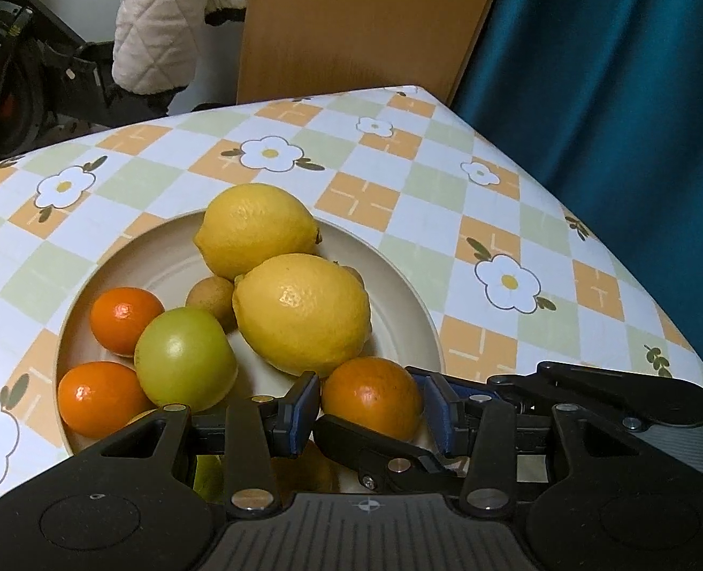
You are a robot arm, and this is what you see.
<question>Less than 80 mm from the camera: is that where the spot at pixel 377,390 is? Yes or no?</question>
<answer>no</answer>
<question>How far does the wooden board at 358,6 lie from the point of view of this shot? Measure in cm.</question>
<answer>about 42.3 cm</answer>
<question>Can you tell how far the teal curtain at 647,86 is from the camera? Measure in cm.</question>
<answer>about 31.7 cm</answer>
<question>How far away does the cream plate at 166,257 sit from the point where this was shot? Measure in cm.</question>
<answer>about 21.6 cm</answer>
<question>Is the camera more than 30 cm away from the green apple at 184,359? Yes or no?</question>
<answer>no</answer>
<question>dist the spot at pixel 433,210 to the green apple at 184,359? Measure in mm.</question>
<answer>about 232 mm</answer>
